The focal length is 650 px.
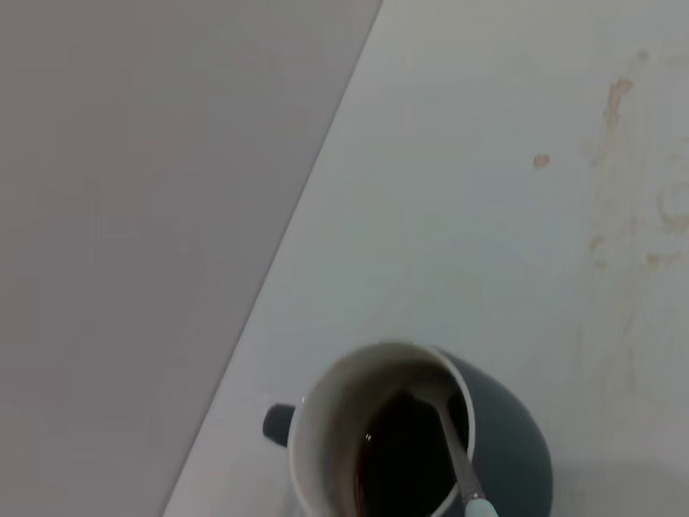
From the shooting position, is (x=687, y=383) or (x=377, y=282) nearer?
(x=687, y=383)

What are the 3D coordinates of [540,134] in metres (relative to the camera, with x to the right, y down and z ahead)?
(0.117, -0.073, 0.379)

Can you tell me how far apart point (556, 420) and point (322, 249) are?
188 millimetres

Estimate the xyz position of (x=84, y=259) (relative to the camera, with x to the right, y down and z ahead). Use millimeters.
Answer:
(-131, -1, 343)

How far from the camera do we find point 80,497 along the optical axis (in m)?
0.357

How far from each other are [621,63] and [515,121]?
0.210 feet

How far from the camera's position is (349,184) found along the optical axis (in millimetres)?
445

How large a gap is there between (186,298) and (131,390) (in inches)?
2.42

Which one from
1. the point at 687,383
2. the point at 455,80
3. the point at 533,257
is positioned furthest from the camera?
the point at 455,80

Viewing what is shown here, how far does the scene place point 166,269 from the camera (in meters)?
0.385

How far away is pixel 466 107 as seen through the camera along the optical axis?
0.420m

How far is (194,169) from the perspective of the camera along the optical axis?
394 mm

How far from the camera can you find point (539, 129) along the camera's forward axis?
1.249 ft

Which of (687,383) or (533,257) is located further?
(533,257)

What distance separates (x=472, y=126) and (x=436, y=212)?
62 mm

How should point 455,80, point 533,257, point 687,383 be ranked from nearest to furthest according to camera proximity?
point 687,383 < point 533,257 < point 455,80

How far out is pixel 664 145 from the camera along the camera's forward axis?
334mm

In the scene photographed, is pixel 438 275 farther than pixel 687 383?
Yes

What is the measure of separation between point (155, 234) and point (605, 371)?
247 millimetres

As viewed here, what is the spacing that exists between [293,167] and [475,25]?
6.18 inches

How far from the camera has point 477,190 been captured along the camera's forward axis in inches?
15.17

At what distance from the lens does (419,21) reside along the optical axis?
48.4 centimetres

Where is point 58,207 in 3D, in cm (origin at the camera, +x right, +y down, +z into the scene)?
(-13.8, -2.7, 32.8)
